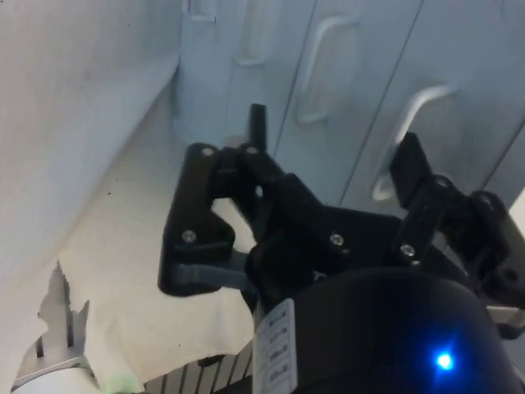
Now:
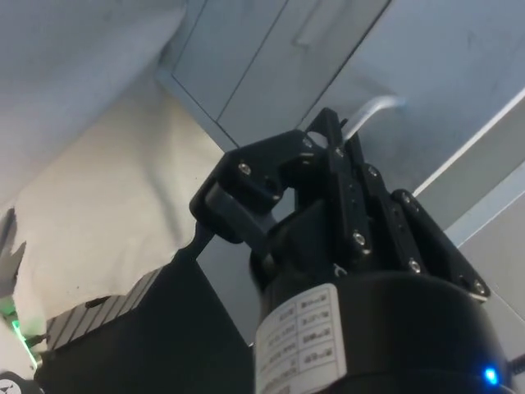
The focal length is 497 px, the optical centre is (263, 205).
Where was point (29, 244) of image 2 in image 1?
[93, 302]
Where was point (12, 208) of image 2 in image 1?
[57, 268]
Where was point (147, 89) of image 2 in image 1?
[167, 140]
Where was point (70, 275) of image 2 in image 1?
[163, 332]
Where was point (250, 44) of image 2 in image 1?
[223, 73]
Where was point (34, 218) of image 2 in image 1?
[89, 277]
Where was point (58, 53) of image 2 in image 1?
[43, 116]
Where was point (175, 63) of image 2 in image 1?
[181, 109]
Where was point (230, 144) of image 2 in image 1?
hidden
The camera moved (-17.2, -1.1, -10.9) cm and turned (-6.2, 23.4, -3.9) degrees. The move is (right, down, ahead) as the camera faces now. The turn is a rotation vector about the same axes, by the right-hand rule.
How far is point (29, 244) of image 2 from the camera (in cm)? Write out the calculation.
In image 1: (93, 302)
Lens distortion: small
With the camera's turn undone = (93, 302) rotated by (6.2, -23.4, 3.9) degrees = (-190, 242)
Disparity in x = -190 - 29 = -219 px
Pixels from centre = -190 - 263 = -453 px
Depth = (focal length × move right - pixels from centre × move ahead) / disparity = (497 × (-17.2) - (-453) × (-10.9)) / (-219) = (-8548.4 - 4937.7) / (-219) = -13486.1 / (-219) = 61.6 cm
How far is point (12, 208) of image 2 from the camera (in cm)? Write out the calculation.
In image 1: (57, 268)
Lens distortion: small
With the camera's turn undone = (57, 268) rotated by (6.2, -23.4, 3.9) degrees = (-250, 198)
Disparity in x = -250 - 12 = -262 px
Pixels from centre = -250 - 263 = -513 px
Depth = (focal length × move right - pixels from centre × move ahead) / disparity = (497 × (-17.2) - (-513) × (-10.9)) / (-262) = (-8548.4 - 5591.7) / (-262) = -14140.1 / (-262) = 54.0 cm
